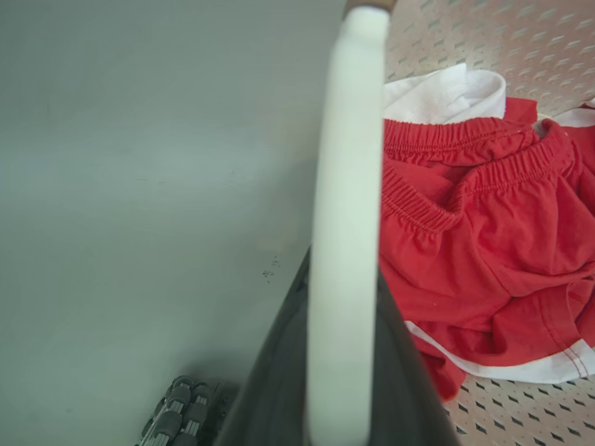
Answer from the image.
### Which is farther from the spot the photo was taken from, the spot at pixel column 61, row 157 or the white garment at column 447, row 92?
The spot at pixel column 61, row 157.

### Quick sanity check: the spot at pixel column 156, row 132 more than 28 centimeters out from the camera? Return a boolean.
True

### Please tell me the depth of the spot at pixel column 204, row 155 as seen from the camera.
35.6 centimeters.

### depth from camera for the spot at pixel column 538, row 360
16.4 centimeters.

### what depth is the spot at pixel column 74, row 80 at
34.4 centimeters.

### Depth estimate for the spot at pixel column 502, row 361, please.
16.5 centimeters.

